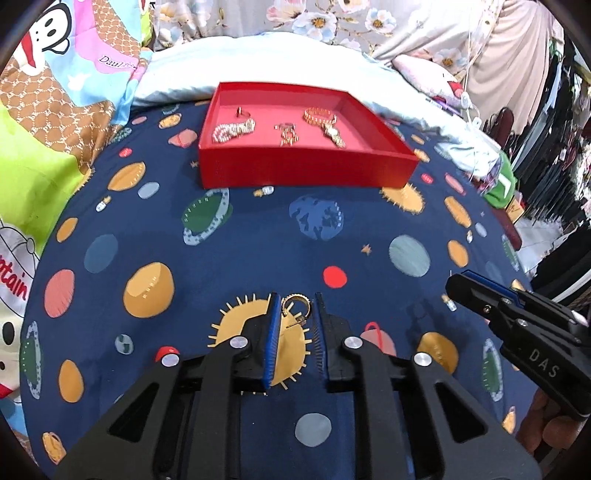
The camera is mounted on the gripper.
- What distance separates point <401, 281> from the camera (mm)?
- Approximately 187 millimetres
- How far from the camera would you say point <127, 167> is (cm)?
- Approximately 21.8 centimetres
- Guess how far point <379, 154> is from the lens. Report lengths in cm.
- Approximately 21.5 centimetres
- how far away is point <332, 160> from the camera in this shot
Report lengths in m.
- Approximately 0.211 metres
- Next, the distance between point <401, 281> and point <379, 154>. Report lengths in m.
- Approximately 0.131 metres
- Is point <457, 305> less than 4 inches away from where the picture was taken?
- No
